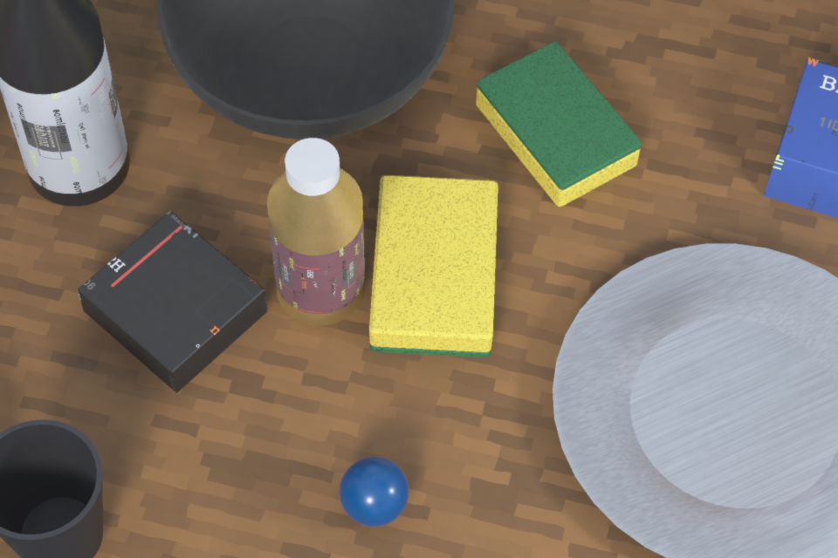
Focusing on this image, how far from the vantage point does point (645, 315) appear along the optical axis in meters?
1.092

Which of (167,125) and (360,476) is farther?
(167,125)

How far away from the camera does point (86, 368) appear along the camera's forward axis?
107.9cm

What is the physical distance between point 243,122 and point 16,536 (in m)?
0.305

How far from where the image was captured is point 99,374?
1.077 metres

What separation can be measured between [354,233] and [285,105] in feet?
0.589

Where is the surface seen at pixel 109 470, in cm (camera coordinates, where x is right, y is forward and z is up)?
(-18.1, 104.6, -11.2)

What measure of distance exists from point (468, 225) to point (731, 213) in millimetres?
174

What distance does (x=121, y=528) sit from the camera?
102.7 cm

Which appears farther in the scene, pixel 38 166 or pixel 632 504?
pixel 38 166

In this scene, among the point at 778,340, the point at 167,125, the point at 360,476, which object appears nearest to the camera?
the point at 360,476

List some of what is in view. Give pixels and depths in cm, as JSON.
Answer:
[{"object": "box", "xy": [173, 301], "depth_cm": 107.1}, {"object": "bottle", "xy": [317, 235], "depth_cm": 100.9}]

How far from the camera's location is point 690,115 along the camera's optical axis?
1180mm

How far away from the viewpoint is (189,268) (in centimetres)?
108.3

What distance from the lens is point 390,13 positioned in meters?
1.201

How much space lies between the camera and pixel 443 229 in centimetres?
110.1

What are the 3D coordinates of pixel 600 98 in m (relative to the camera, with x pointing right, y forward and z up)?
(0.117, 1.154, 0.117)

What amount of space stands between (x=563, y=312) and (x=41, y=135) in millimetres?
335
